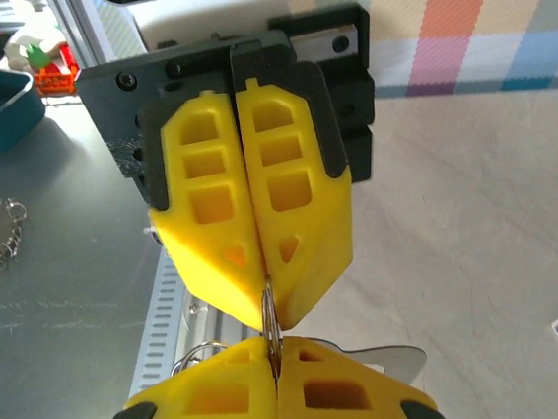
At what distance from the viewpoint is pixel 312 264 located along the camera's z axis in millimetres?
89

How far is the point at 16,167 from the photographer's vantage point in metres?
0.62

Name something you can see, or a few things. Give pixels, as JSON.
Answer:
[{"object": "keyring", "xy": [271, 317]}, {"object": "key", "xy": [385, 356]}]

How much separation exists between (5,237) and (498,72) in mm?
844

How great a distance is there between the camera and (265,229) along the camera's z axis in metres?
0.09

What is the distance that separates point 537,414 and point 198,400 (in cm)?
40.9

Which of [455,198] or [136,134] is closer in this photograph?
[136,134]

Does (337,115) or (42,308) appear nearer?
(337,115)

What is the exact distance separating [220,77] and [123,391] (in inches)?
14.66

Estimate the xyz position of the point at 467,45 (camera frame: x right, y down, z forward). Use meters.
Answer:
(0.324, -0.281, 0.670)

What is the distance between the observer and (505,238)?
1.573 ft

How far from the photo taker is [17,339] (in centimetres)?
42.4

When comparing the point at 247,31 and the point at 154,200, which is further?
the point at 247,31

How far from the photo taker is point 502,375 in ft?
1.24

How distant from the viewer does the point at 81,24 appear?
621 millimetres

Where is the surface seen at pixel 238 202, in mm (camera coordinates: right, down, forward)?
(-10, -2, 95)

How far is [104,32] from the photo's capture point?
643mm

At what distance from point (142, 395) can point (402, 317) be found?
39.7 centimetres
